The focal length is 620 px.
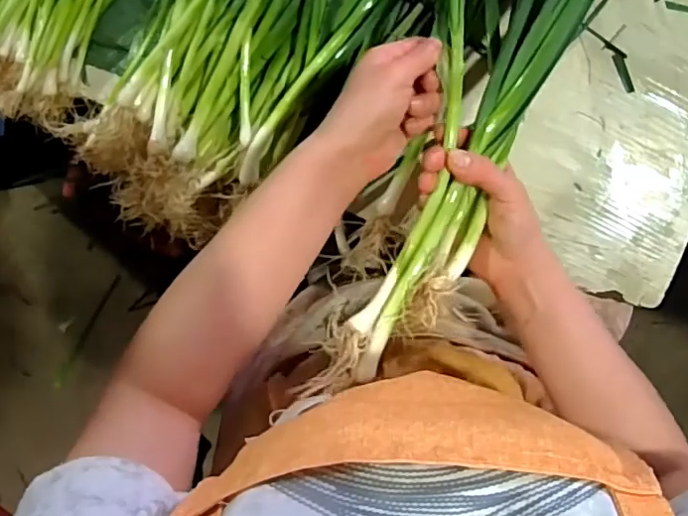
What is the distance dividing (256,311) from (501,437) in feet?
0.608

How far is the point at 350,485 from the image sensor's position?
25.9cm

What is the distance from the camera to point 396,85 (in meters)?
0.392

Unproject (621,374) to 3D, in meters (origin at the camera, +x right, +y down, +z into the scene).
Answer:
(0.199, 0.086, 0.403)

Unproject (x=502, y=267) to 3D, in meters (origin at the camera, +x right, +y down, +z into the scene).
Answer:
(0.113, 0.008, 0.428)

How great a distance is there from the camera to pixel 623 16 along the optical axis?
0.548 m

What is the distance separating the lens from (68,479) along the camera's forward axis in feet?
0.939

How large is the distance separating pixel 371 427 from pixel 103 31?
523 millimetres

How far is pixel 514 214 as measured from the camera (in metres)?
0.414

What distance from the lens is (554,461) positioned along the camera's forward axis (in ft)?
0.826

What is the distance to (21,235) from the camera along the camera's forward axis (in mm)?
1494

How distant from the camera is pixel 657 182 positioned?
0.566 meters

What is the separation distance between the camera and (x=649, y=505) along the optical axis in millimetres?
237

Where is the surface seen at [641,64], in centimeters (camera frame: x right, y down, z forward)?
(30.7, -19.1, 55.4)
